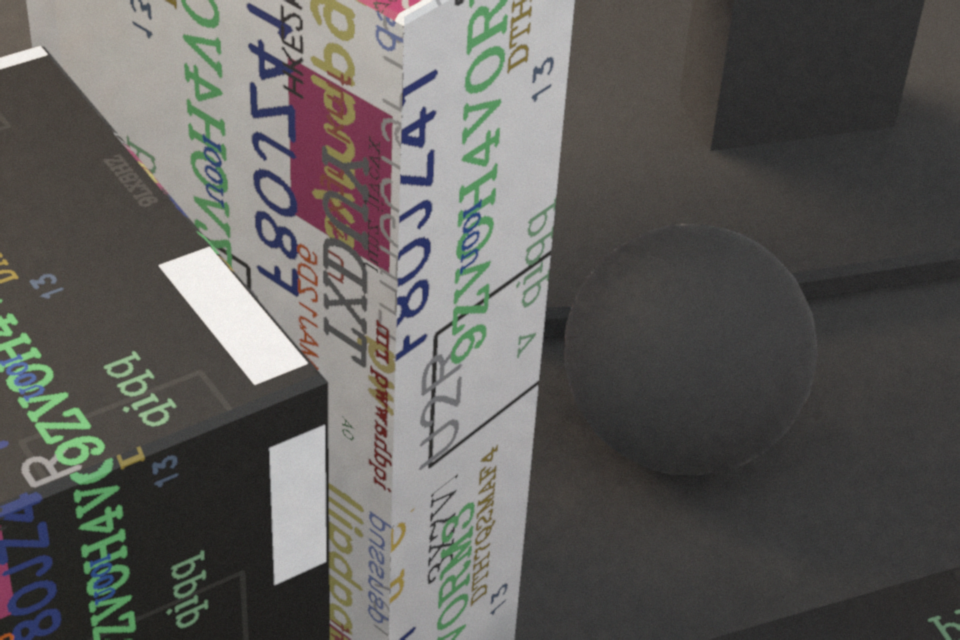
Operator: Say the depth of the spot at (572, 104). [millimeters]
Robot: Looking through the camera, the spot at (572, 104) is about 533 millimeters away.
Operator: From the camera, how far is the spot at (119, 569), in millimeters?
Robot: The spot at (119, 569) lies at roughly 192 millimeters from the camera.
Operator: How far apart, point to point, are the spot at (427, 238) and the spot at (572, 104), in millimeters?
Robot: Between the spot at (427, 238) and the spot at (572, 104), the distance is 242 millimeters.
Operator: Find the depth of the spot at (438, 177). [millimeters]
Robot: The camera depth at the spot at (438, 177) is 292 millimeters.
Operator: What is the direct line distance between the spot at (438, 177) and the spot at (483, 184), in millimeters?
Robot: In the real scene, the spot at (438, 177) and the spot at (483, 184) are separated by 13 millimeters, point to point.
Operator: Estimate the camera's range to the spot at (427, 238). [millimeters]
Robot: Along the camera's viewing axis, the spot at (427, 238) is 298 millimeters out.
